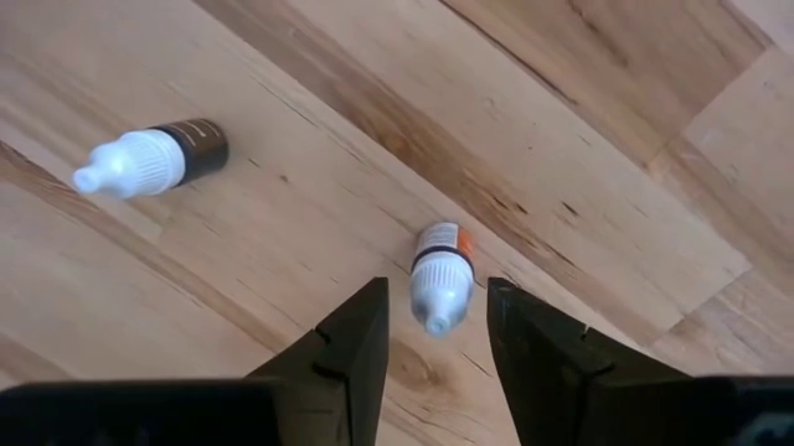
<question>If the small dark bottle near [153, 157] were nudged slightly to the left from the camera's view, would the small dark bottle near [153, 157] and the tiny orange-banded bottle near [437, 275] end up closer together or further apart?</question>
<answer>further apart</answer>
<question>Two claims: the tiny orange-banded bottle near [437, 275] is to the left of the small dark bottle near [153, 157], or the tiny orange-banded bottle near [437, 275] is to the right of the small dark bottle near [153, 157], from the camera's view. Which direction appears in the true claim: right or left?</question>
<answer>right</answer>
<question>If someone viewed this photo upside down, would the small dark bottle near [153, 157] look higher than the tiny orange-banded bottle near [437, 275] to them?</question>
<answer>no</answer>
